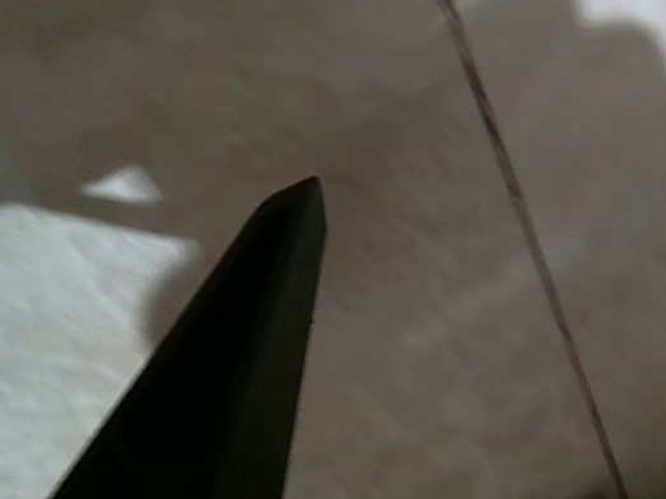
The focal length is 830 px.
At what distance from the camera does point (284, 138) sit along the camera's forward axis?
0.203m

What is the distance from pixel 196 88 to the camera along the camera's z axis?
19.5 cm

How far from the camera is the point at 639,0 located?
200 millimetres

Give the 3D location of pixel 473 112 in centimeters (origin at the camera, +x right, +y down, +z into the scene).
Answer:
(3.5, -3.4, 20.4)

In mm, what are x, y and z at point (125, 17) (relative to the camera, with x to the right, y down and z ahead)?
(-43, -50, 186)

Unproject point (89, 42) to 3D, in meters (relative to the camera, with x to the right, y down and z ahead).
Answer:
(-0.051, -0.044, 0.188)

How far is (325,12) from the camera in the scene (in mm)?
193

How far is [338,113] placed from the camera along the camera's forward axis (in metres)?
0.203

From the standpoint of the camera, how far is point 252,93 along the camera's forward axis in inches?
7.79

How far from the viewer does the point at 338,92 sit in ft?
0.659

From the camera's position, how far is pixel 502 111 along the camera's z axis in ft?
0.675

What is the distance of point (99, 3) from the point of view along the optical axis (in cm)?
18.4
